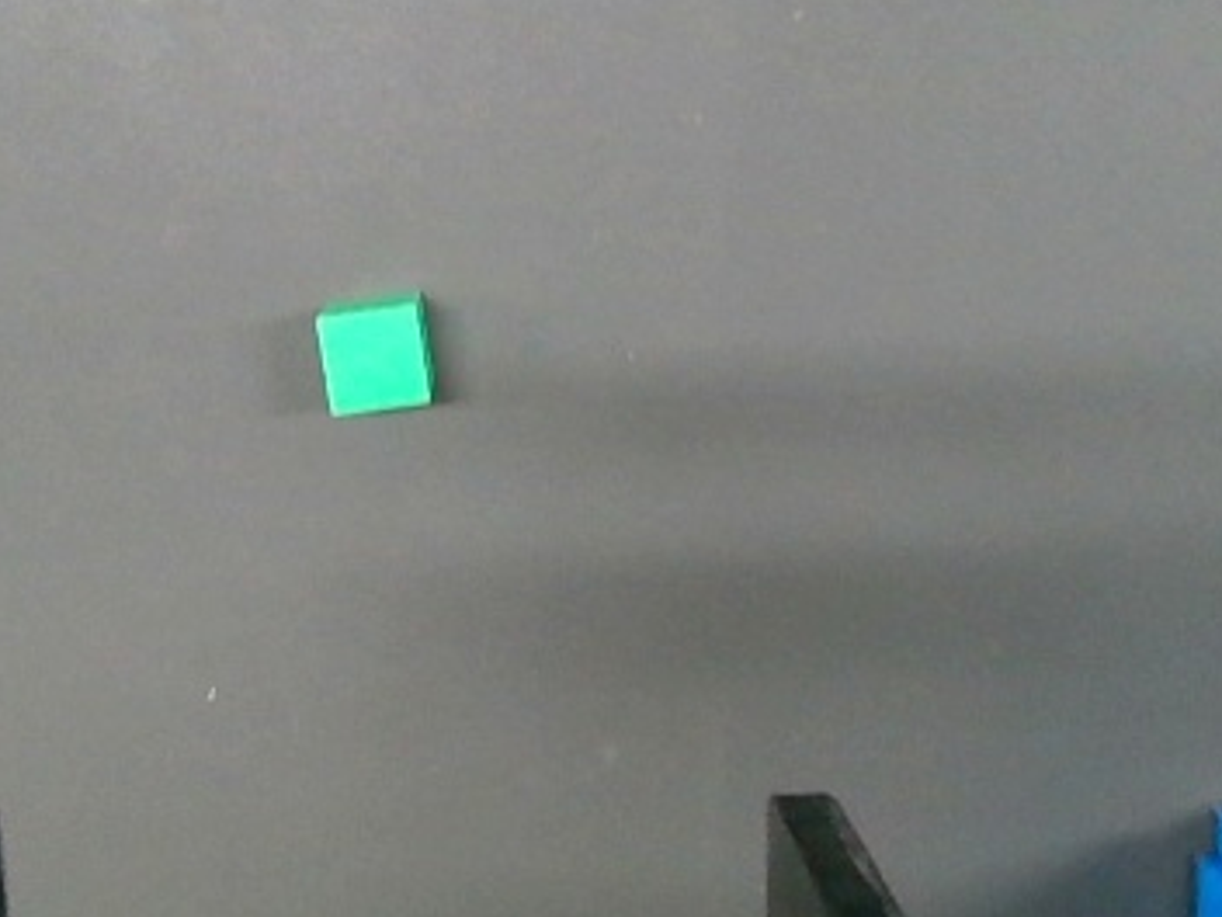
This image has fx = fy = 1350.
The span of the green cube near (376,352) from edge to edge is 3.7 centimeters.
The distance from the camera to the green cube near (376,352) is 47.1 centimeters.
